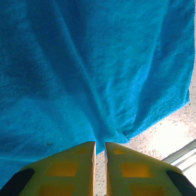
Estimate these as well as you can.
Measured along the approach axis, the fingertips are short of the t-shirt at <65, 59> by 6 cm.
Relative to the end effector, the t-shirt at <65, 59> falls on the left.
